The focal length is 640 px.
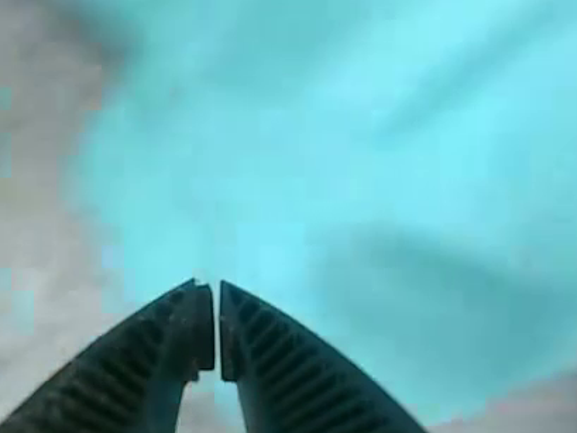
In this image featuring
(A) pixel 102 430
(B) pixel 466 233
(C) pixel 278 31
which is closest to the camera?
(A) pixel 102 430

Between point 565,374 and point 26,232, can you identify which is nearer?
point 26,232

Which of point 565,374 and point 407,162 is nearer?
point 407,162

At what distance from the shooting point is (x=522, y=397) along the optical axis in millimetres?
196

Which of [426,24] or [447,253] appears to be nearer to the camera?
[426,24]

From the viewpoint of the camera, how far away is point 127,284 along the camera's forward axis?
6.88 inches

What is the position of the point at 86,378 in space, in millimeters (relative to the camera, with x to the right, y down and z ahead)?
(-32, 26, 101)

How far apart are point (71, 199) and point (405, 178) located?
0.286 feet

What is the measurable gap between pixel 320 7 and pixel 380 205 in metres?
0.052

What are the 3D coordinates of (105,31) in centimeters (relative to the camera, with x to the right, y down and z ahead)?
(-4.3, -4.4, 15.0)

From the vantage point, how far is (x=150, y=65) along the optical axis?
0.153 meters

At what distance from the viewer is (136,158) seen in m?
0.162

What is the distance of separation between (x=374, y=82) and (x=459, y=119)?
0.023 m

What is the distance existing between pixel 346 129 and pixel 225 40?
0.121ft

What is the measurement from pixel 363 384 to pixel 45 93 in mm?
104

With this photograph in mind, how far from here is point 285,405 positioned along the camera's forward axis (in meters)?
0.099

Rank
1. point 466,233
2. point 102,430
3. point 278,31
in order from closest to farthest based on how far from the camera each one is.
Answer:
point 102,430, point 278,31, point 466,233

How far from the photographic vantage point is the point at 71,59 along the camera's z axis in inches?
5.97

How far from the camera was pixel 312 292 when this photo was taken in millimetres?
178

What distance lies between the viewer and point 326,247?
6.82 inches

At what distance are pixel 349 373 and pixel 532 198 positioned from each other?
3.53 inches

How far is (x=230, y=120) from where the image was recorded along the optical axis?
0.523ft

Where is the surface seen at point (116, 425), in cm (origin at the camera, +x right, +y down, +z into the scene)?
(-2.5, 3.0, 9.1)
